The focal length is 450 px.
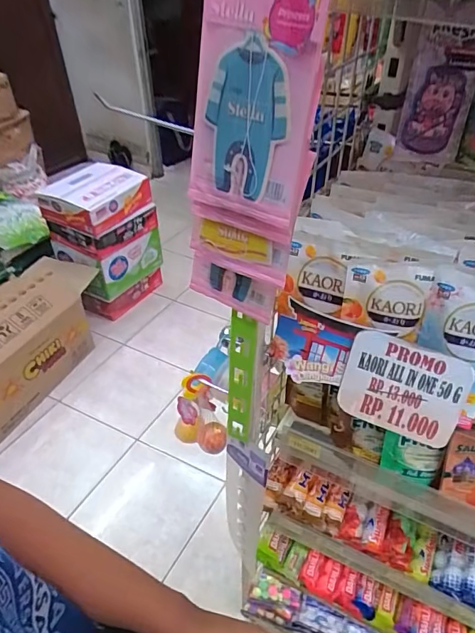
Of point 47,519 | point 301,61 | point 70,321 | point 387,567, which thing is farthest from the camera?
point 70,321

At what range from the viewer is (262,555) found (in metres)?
0.980

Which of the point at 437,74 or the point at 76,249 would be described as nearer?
the point at 437,74

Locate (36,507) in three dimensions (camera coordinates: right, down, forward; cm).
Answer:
(-19.9, 19.2, 45.1)

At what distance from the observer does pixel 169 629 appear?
1.368 feet

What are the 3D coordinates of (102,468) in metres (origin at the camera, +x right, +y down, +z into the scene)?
(-0.540, 0.615, 1.807)

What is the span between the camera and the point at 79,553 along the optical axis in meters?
0.438

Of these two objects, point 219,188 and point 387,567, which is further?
point 387,567

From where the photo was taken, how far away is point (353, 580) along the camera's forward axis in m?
0.937

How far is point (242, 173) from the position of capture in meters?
0.374

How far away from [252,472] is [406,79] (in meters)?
0.622

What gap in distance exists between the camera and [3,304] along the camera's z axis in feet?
6.587

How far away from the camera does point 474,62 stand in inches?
22.41

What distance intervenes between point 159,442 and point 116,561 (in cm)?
145.8

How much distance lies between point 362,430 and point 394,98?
497 mm

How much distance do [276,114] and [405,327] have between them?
10.24 inches

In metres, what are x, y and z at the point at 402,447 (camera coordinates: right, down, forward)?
(0.229, 0.181, 0.587)

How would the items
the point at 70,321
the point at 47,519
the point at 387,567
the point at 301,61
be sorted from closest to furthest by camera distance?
the point at 301,61, the point at 47,519, the point at 387,567, the point at 70,321

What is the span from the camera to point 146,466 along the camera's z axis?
180.1cm

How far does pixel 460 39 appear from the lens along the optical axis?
557mm

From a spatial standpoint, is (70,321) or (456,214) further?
(70,321)

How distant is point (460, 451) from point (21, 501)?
51.5 cm

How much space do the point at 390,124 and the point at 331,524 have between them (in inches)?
27.27
